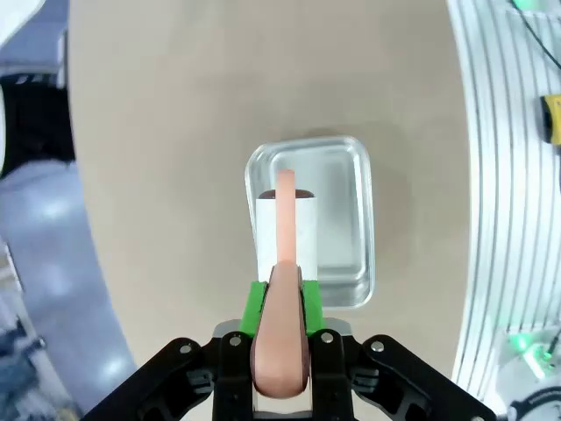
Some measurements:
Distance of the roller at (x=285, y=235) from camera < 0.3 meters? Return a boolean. true
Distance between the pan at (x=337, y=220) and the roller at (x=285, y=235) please 0.204 meters
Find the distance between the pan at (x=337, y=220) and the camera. 0.371 meters
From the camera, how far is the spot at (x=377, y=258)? 0.369 meters
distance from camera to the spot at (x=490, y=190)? 0.436 meters
